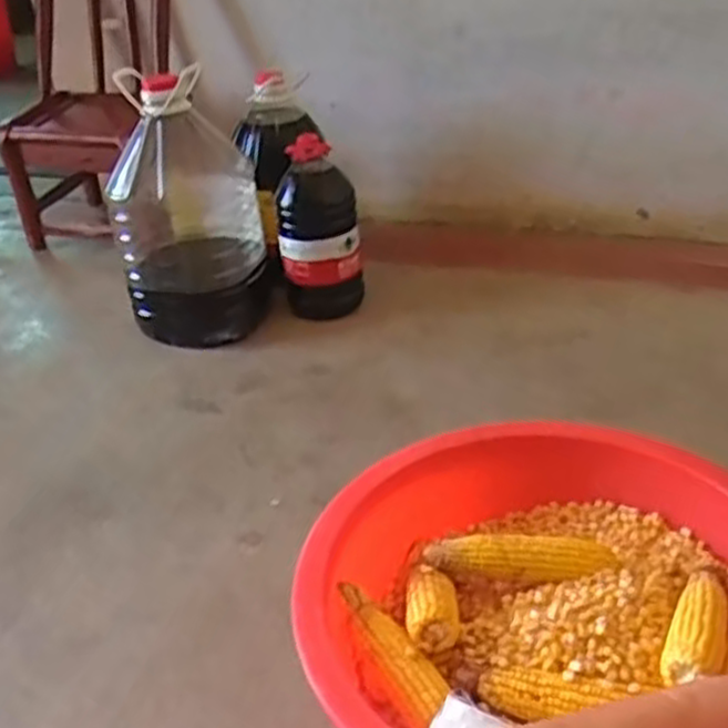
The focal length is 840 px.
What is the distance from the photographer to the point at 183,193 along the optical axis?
5.126ft

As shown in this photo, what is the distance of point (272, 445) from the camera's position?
4.352 ft

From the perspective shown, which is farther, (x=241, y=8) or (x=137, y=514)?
(x=241, y=8)

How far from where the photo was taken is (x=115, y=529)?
3.834 feet

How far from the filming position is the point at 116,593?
41.48 inches

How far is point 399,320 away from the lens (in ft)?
5.020

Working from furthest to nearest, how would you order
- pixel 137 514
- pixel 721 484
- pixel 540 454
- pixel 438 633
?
1. pixel 137 514
2. pixel 540 454
3. pixel 721 484
4. pixel 438 633

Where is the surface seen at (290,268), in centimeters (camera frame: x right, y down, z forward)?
(-13.7, -17.8, 156.8)

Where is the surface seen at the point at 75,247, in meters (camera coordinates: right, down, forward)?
(-0.676, -0.273, 1.971)

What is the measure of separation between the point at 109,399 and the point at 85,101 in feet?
2.876

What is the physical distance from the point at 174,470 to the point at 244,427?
0.135 metres

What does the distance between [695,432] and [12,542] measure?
3.316ft

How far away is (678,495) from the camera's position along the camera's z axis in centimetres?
97.1

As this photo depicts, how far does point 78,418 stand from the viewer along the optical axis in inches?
54.18

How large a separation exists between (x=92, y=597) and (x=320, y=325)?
0.697 m

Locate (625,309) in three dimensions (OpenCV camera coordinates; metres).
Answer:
(0.491, -0.102, 1.574)

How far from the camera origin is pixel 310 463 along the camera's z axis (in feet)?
4.253

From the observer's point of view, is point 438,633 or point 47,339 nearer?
point 438,633

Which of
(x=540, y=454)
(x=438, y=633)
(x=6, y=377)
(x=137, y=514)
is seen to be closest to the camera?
(x=438, y=633)

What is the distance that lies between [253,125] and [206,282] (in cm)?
30.5

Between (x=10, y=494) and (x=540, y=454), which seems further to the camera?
(x=10, y=494)

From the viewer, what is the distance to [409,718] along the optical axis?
784mm

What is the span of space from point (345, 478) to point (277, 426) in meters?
0.155
